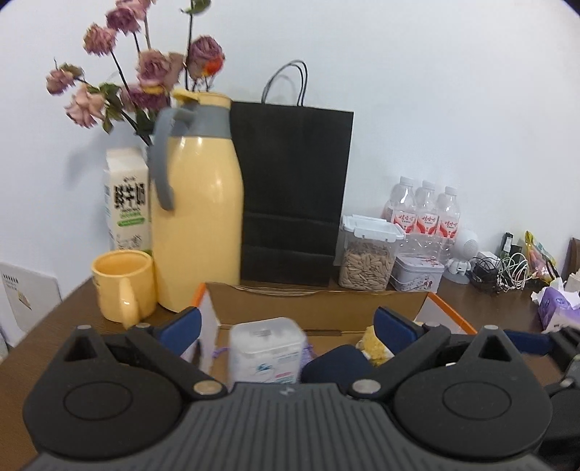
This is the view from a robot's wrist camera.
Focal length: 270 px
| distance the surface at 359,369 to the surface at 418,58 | 0.66 m |
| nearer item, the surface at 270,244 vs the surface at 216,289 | the surface at 216,289 |
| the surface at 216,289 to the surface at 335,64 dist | 0.51 m |
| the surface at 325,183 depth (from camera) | 0.46 m |
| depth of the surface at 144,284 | 0.33 m |
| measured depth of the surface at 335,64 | 0.49 m |
